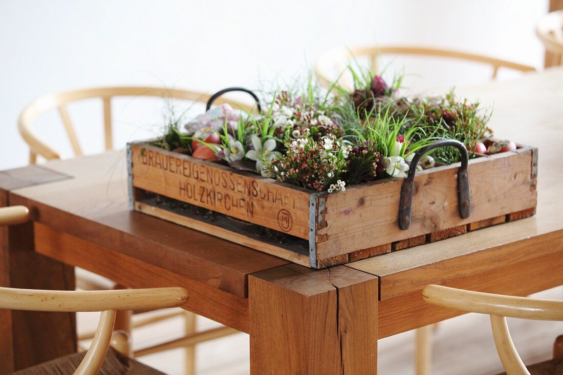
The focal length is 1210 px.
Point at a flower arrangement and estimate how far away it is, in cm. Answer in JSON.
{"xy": [336, 133], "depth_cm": 165.4}
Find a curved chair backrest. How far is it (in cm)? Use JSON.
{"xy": [107, 101], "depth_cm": 254.3}
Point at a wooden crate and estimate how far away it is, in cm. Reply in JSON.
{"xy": [327, 212], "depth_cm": 150.0}
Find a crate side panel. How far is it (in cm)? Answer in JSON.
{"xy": [428, 205], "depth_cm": 159.6}
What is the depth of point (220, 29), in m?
3.734
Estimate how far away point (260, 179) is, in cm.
156.6
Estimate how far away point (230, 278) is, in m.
1.542
